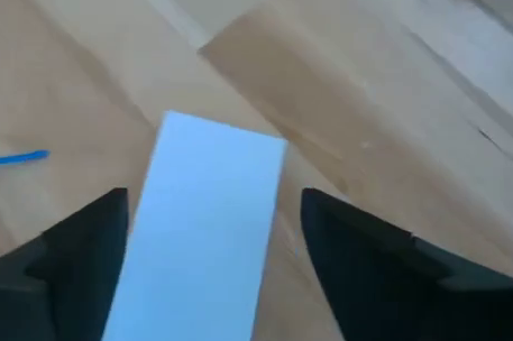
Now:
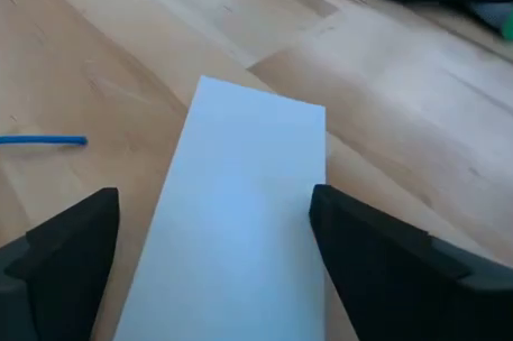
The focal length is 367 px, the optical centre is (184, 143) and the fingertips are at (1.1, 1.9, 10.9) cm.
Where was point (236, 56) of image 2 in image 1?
[187, 34]
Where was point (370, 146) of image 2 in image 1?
[307, 137]
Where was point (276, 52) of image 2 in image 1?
[231, 22]
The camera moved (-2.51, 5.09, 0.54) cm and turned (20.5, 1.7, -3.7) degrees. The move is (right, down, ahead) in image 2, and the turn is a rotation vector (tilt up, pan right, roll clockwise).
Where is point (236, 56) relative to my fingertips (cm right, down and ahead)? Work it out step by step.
Match in image 1: (187, 34)
Lens distortion: small
Corrected for the turn = (187, 34) rotated by (-20.5, -1.7, 3.7) degrees = (179, 168)
Disparity in y = 168 − 56 = 112 px
Pixels from centre = 168 − 143 = 25 px
Depth = (focal length × move down − pixels from centre × move ahead) ÷ disparity = (367 × 5.09 − 25 × 0.54) ÷ 112 = (1868.03 − 13.5) ÷ 112 = 1854.53 ÷ 112 = 16.6 cm
Right of the camera = (x − centre x) × depth ÷ focal length = (236 − 184) × 16.6 ÷ 367 = 2.4 cm
Down from the camera = (y − centre y) × depth ÷ focal length = (56 − 143) × 16.6 ÷ 367 = -3.9 cm
Offset = (right, down, depth) − fingertips = (2.4, -3.9, 16.6) − (1.1, 1.9, 10.9) = (1.3, -5.8, 5.7) cm
Between the fingers? no
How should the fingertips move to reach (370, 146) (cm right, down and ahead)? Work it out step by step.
Match in image 1: (307, 137)
Lens distortion: small
Corrected for the turn = (307, 137) rotated by (-20.5, -1.7, 3.7) degrees = (298, 281)
Disparity in y = 281 − 146 = 135 px
Pixels from centre = 281 − 143 = 138 px
Depth = (focal length × move down − pixels from centre × move ahead) ÷ disparity = (367 × 5.09 − 138 × 0.54) ÷ 135 = (1868.03 − 74.52) ÷ 135 = 1793.51 ÷ 135 = 13.3 cm
Right of the camera = (x − centre x) × depth ÷ focal length = (370 − 184) × 13.3 ÷ 367 = 6.7 cm
Down from the camera = (y − centre y) × depth ÷ focal length = (146 − 143) × 13.3 ÷ 367 = 0.1 cm
Offset = (right, down, depth) − fingertips = (6.7, 0.1, 13.3) − (1.1, 1.9, 10.9) = (5.6, -1.8, 2.4) cm
Between the fingers? no
